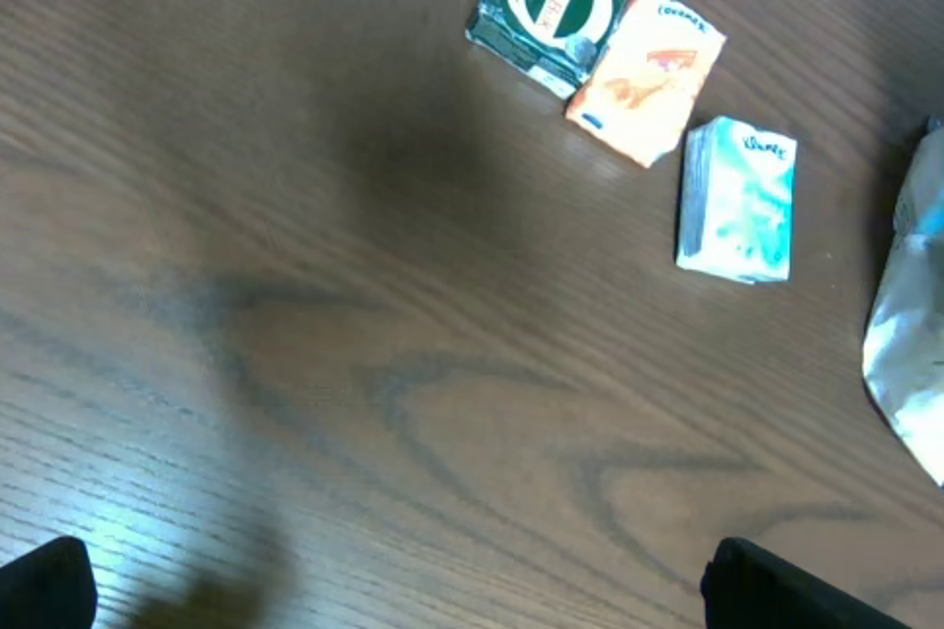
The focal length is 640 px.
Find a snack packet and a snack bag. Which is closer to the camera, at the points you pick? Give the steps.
Snack packet: at (634, 100), depth ≈ 30.0 cm
Snack bag: at (939, 348), depth ≈ 34.1 cm
Compare the depths: 30.0 < 34.1
Closer to the camera: snack packet
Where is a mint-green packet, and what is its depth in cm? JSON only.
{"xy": [542, 32], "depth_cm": 28.9}
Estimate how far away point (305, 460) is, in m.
0.275
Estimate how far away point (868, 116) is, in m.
0.371
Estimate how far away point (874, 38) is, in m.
0.376
